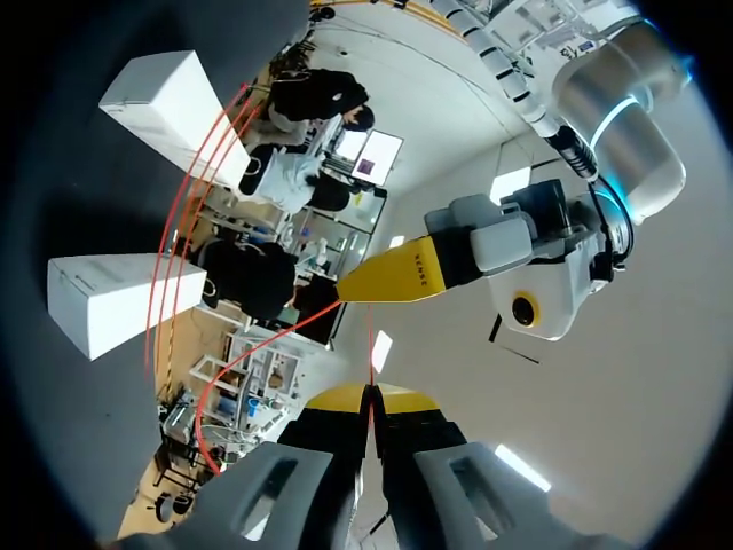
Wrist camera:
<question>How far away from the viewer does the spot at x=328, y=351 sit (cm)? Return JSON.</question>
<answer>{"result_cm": 497.7}</answer>
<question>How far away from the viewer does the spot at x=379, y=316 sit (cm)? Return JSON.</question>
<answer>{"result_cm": 449.3}</answer>
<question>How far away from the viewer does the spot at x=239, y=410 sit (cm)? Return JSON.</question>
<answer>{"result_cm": 227.0}</answer>
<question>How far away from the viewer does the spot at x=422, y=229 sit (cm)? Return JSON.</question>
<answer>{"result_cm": 414.3}</answer>
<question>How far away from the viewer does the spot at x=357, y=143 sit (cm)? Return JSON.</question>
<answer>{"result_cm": 225.1}</answer>
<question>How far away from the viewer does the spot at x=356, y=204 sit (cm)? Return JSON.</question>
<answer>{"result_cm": 600.6}</answer>
